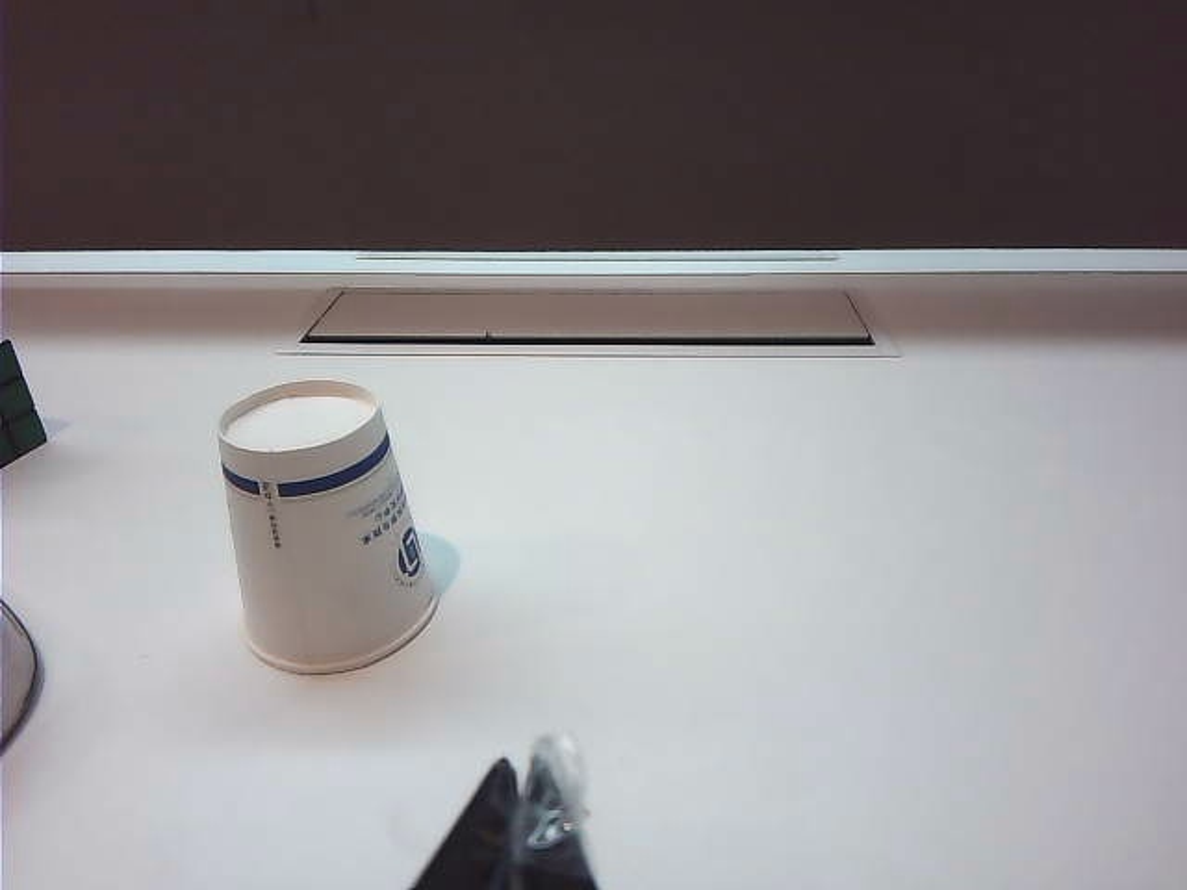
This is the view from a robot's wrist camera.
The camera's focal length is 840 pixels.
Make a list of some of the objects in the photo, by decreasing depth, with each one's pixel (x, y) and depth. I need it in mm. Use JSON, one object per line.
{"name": "dark green cube", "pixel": [21, 427], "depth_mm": 432}
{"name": "white paper cup", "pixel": [331, 560], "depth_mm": 289}

